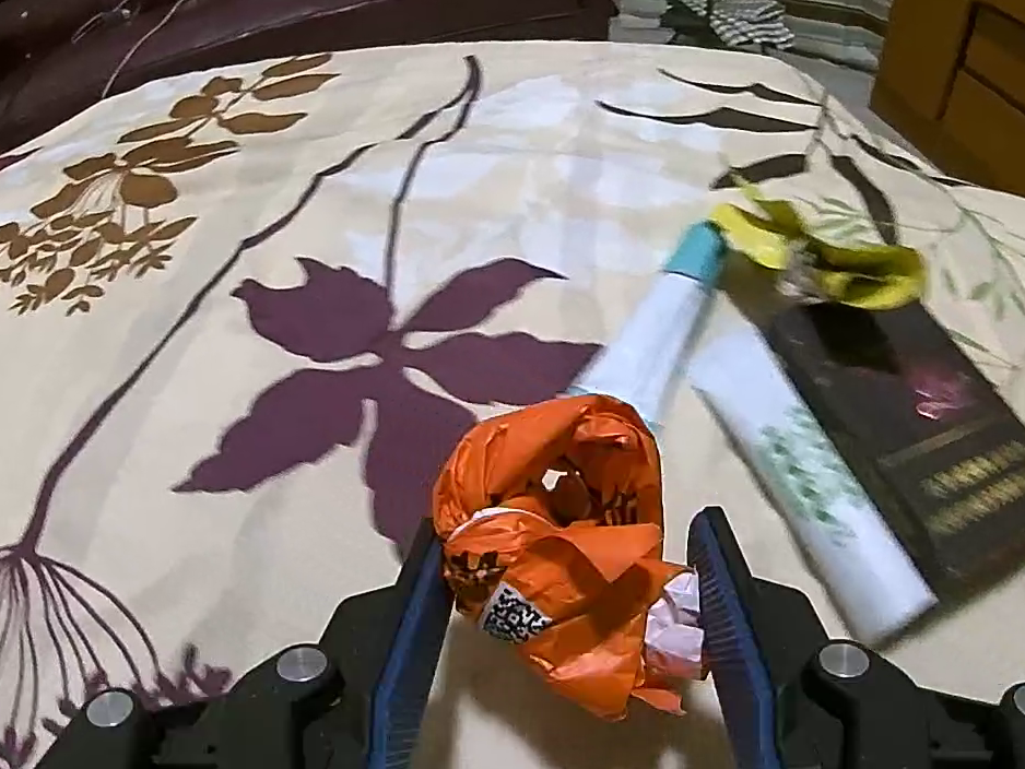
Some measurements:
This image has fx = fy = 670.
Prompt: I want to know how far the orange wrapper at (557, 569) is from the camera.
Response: That's 3.9 inches.

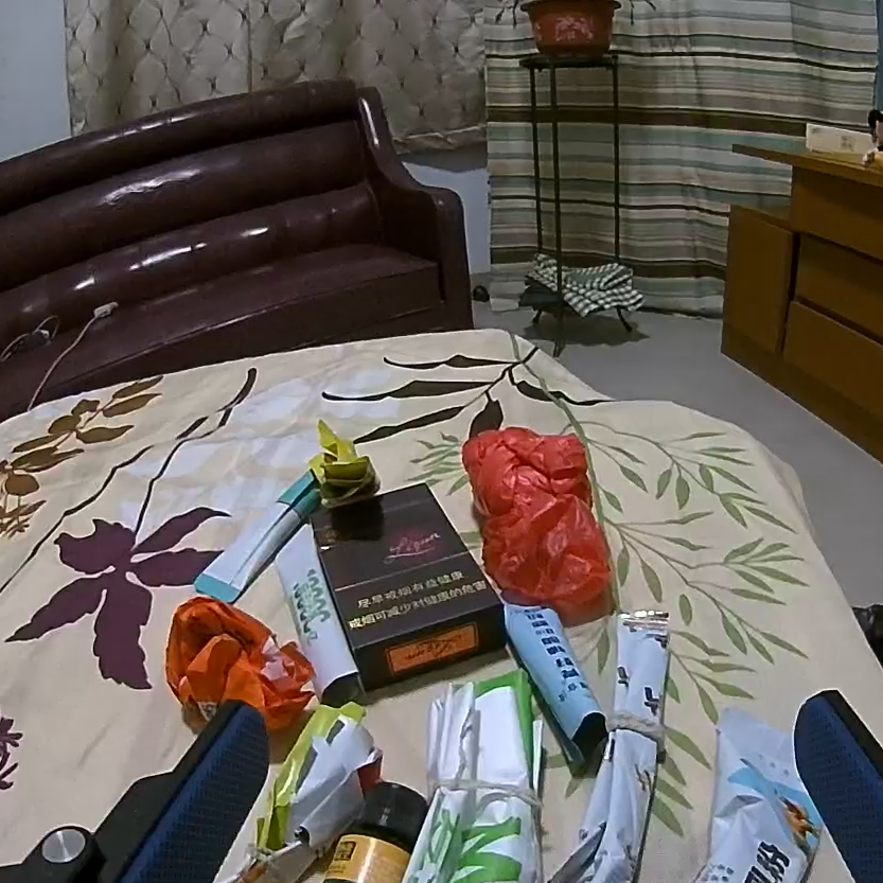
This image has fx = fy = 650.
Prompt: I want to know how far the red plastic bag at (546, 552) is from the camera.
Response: That's 9.6 inches.

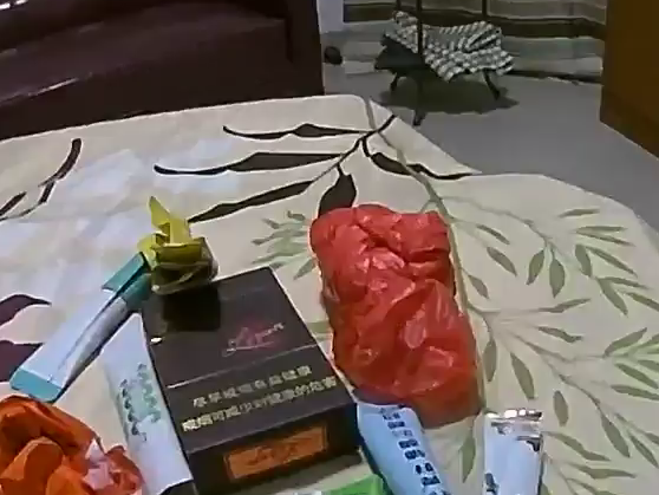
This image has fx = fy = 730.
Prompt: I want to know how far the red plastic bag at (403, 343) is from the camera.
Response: That's 9.5 inches.

